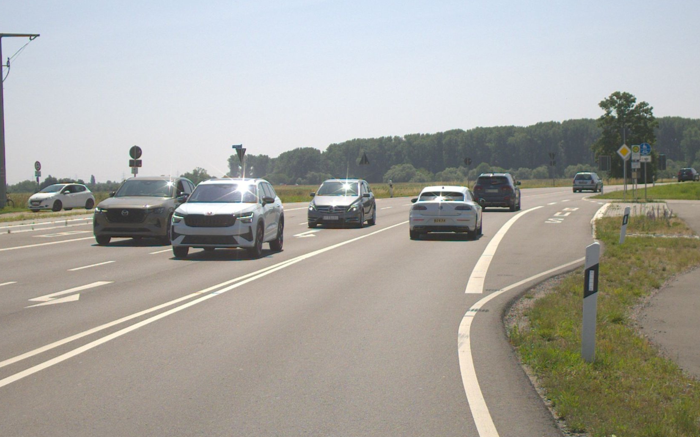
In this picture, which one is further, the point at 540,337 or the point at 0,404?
the point at 540,337

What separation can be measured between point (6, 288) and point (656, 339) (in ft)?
32.8

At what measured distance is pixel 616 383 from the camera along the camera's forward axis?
1145 centimetres

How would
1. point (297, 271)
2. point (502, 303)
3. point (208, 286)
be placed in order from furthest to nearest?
point (297, 271) > point (208, 286) > point (502, 303)

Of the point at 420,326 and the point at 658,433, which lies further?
the point at 420,326

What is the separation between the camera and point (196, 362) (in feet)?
42.4

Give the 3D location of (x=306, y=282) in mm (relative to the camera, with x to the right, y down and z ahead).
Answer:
(-695, 1016, 22912)

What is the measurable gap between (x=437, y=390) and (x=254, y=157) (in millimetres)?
63951

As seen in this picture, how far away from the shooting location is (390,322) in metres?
16.7

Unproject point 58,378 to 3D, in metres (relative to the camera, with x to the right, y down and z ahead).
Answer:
(-2.37, 1.29, 11.79)

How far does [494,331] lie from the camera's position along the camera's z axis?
51.6ft

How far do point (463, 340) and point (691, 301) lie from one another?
7989 mm

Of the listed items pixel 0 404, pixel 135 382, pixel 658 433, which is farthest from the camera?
pixel 135 382

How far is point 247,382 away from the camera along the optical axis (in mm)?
11488

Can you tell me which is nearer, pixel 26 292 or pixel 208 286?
pixel 26 292

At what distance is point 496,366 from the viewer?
1273 centimetres

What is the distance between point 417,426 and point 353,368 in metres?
3.06

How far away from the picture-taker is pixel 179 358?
13104 millimetres

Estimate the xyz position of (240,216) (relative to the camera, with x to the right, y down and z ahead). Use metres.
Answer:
(-2.29, -0.04, 30.13)

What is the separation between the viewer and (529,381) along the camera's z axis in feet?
38.4

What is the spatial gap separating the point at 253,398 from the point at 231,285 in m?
11.7

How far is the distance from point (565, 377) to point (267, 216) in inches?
744

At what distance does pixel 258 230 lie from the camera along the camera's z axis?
3025cm
